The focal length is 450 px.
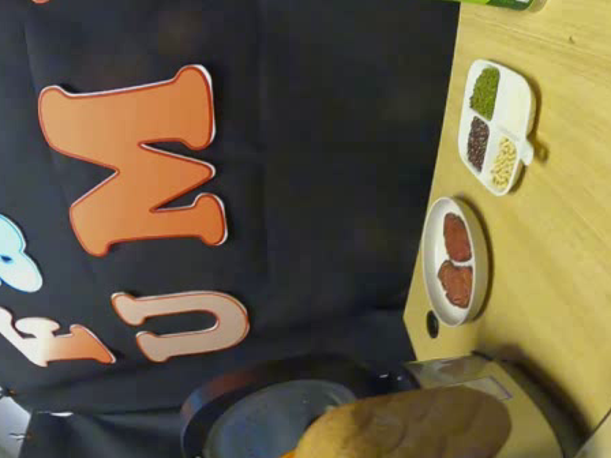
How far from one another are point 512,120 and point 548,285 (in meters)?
0.218

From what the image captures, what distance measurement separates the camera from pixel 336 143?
0.714 m

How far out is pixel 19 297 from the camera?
2.632 feet

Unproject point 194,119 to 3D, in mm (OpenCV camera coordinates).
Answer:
(-177, -198, 657)

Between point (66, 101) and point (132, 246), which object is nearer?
point (66, 101)

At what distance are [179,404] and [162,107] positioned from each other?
78.2cm

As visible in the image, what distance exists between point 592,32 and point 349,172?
0.502 metres

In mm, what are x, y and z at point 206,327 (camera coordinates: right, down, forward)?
(-224, 249, 939)

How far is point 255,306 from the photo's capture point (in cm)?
92.6

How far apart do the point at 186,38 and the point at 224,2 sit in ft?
0.275

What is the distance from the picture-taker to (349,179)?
2.499ft

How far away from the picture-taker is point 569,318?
1.265ft

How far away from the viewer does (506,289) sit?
523 millimetres

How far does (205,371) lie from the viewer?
3.239ft

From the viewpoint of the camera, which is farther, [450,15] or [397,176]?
[397,176]

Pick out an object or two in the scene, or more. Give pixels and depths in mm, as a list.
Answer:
- brown wooden spoon (400, 457): 78 mm

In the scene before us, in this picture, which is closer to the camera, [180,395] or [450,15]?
[450,15]

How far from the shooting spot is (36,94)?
1.924 feet
